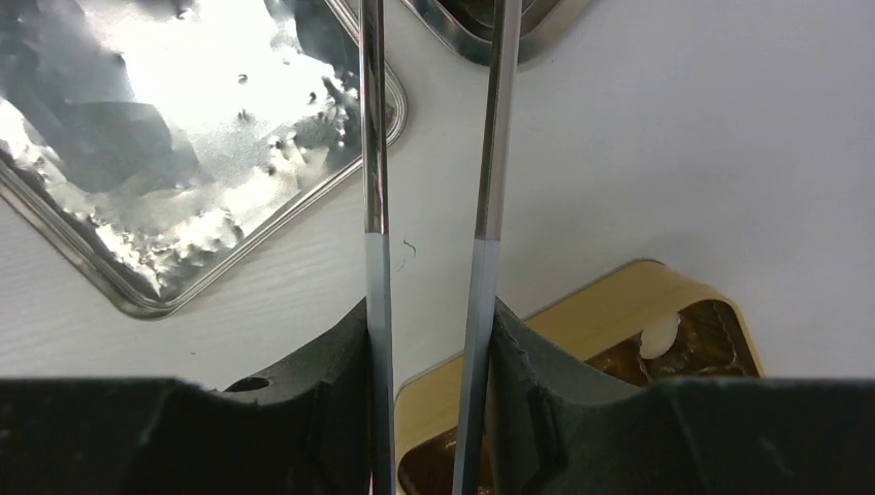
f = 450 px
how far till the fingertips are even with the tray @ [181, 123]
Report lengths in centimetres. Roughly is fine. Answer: approx. 10 centimeters
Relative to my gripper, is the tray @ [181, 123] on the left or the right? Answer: left
